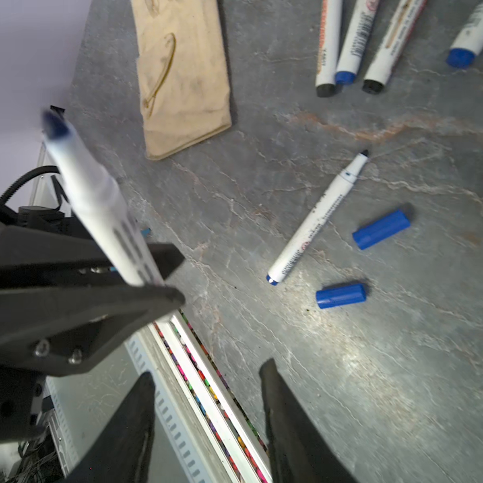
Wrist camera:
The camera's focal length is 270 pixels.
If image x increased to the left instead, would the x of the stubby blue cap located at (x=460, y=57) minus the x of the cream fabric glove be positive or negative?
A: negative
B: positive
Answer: A
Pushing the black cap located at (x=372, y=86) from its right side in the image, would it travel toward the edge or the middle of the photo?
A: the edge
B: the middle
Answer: B
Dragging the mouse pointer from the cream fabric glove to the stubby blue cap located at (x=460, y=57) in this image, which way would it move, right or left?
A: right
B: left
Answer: A
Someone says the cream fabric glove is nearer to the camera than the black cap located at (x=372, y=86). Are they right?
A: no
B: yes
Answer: A
